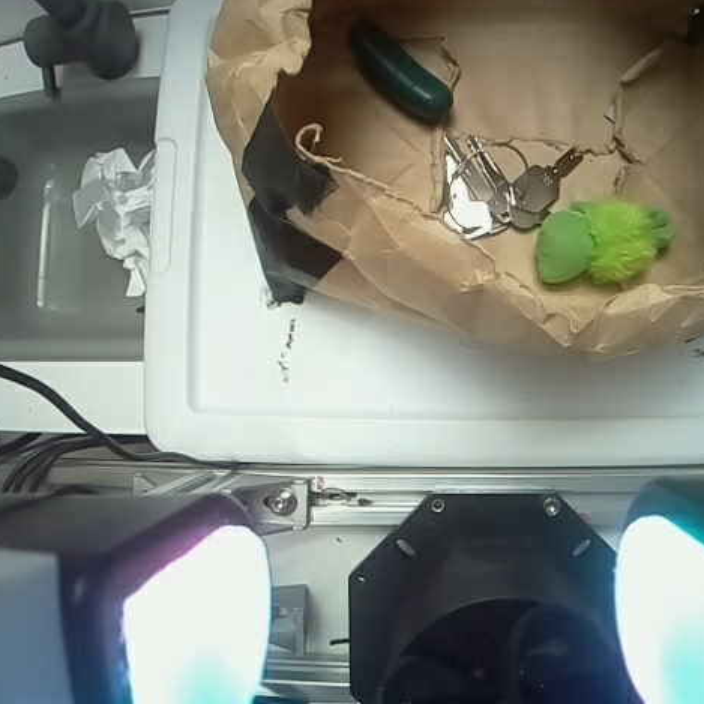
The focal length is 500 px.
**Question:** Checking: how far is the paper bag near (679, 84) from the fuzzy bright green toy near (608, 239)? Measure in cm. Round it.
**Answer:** Best guess: 12 centimeters.

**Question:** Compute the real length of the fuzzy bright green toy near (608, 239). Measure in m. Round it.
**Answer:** It's about 0.07 meters long.

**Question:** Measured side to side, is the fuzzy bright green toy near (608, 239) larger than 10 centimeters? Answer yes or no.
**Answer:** No.

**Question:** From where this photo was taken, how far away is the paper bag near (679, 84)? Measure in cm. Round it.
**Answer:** Looks like 28 centimeters.

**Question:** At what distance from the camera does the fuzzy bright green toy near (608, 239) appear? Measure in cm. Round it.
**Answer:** The depth is 25 centimeters.

